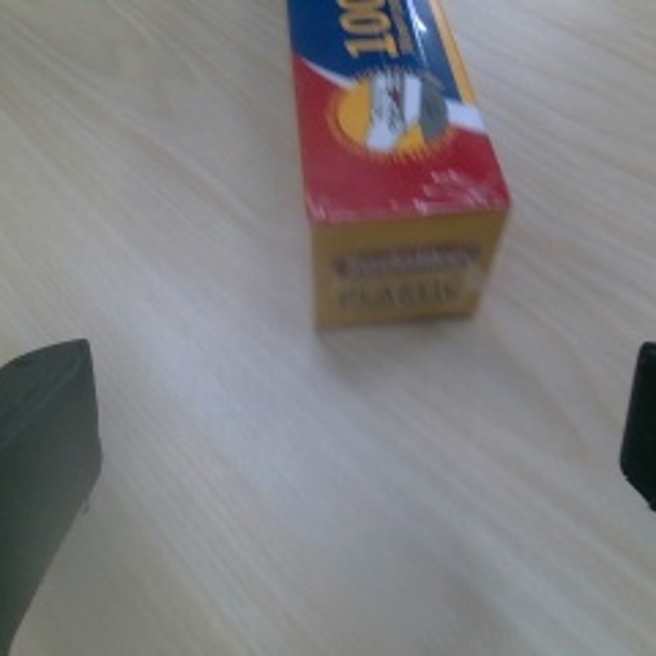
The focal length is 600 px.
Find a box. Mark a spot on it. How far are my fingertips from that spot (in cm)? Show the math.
Where the fingertips would meet: pixel (351, 373), depth: about 11.2 cm
Box: pixel (408, 200), depth: about 14.8 cm
Forward = object depth - fingertip depth = 14.8 - 11.2 = 3.6 cm
Right of the fingertips: about 1.7 cm
Down from the fingertips: about -4.0 cm
Straight-line distance = sqrt(forward^2 + right^2 + down^2) = sqrt(3.6^2 + 1.7^2 + (-4.0)^2) = 5.6 cm
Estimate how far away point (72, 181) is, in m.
0.227
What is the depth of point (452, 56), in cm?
17.2
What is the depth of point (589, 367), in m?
0.177
